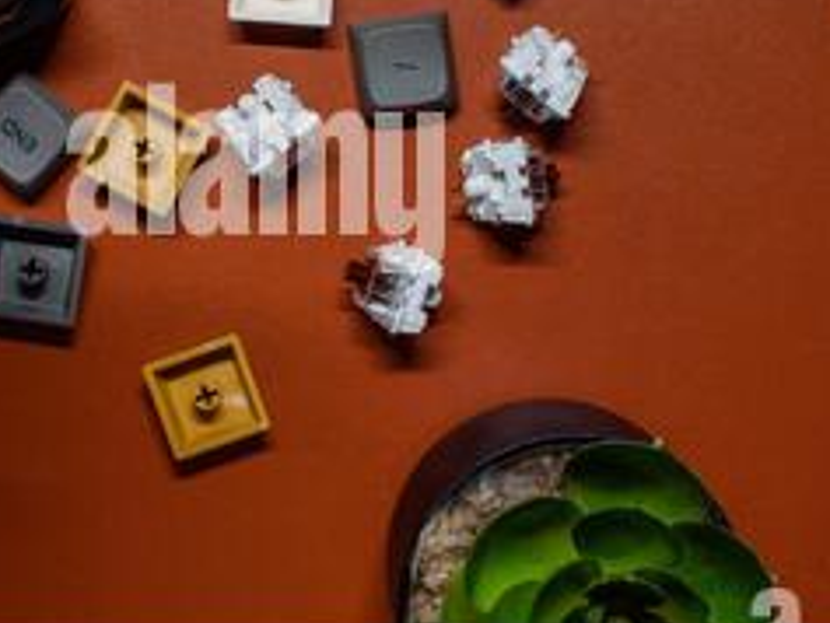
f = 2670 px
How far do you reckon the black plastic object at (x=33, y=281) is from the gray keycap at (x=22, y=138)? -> 2.5 cm
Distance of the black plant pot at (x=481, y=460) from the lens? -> 42.0 cm
